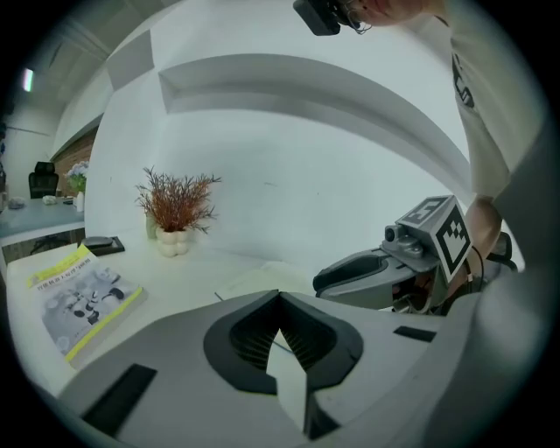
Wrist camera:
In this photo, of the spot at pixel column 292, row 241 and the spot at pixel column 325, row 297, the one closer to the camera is the spot at pixel column 325, row 297.
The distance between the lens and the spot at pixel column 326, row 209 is 47.2 cm.
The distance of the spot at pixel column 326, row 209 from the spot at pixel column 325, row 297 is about 39.2 cm.
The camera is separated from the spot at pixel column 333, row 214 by 47.5 cm.
